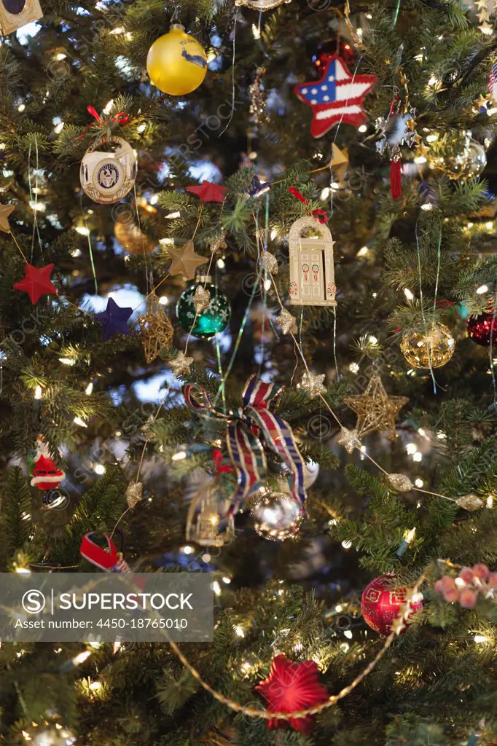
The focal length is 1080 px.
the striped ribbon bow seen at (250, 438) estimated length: 0.167m.
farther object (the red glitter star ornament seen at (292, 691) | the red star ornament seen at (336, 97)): The red star ornament.
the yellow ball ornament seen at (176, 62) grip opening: 0.061m.
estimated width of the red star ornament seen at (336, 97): 0.084m.
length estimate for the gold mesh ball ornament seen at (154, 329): 0.072m.
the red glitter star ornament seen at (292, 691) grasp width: 0.067m.
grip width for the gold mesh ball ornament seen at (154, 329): 0.037m.
